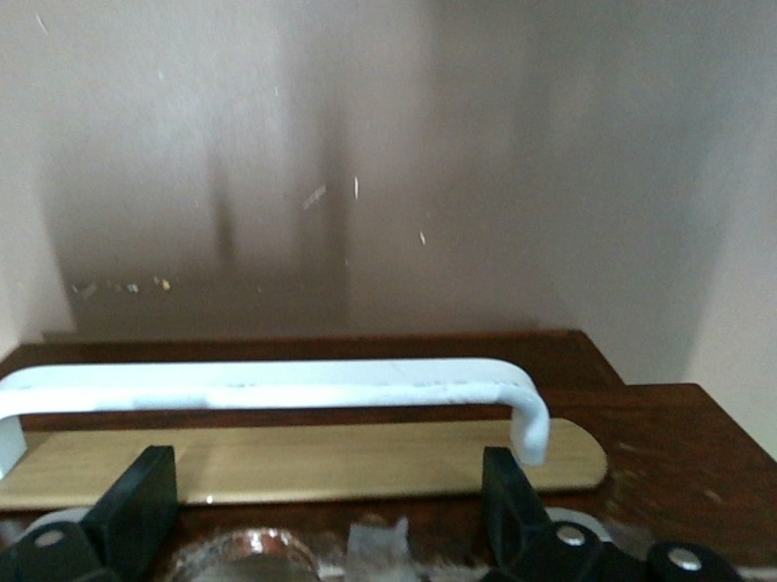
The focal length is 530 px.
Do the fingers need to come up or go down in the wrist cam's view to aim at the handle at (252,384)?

up

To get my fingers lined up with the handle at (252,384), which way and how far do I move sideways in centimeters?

left: 2.2

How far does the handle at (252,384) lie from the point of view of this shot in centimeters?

15.0

